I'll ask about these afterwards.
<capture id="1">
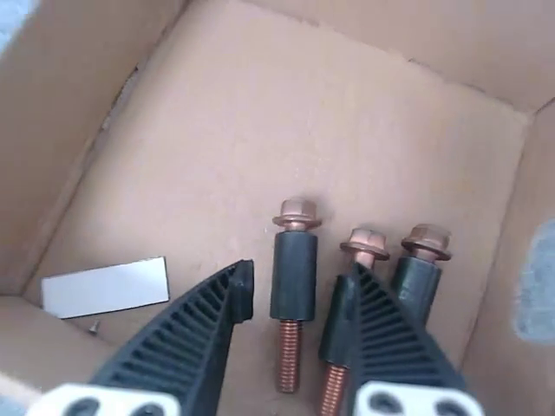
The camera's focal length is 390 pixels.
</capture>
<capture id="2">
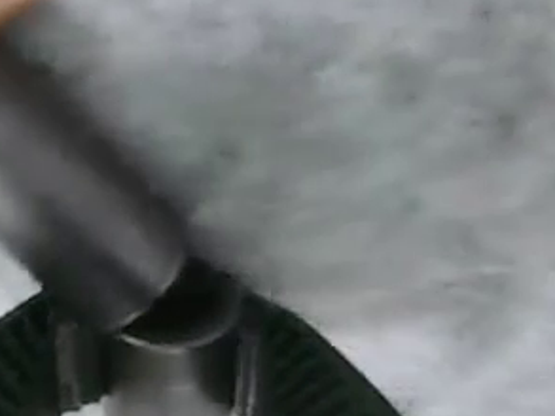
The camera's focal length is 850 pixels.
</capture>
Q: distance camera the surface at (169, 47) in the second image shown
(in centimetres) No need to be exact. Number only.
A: 10
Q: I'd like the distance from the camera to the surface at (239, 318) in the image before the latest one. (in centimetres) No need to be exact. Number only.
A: 12
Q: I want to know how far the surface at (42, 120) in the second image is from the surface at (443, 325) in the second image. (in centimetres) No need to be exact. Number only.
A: 7
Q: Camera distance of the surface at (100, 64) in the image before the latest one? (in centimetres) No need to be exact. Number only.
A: 16
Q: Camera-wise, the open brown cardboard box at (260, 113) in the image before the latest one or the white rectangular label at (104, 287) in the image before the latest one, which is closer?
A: white rectangular label
